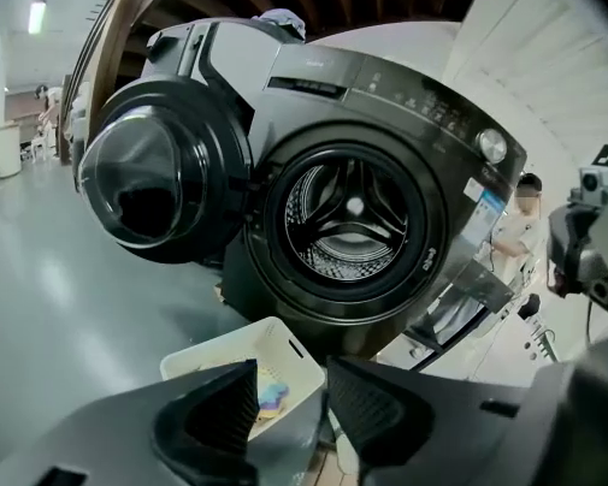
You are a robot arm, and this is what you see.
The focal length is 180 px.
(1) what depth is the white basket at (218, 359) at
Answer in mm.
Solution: 425 millimeters
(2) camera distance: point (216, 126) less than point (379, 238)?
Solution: yes
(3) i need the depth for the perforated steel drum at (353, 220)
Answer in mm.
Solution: 848 millimeters
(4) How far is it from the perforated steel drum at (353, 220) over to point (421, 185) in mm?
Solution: 519 millimeters
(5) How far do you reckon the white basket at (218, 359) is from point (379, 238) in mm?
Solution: 799 millimeters
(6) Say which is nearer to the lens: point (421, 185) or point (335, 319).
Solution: point (421, 185)
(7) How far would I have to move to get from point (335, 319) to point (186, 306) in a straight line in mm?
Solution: 569 millimeters
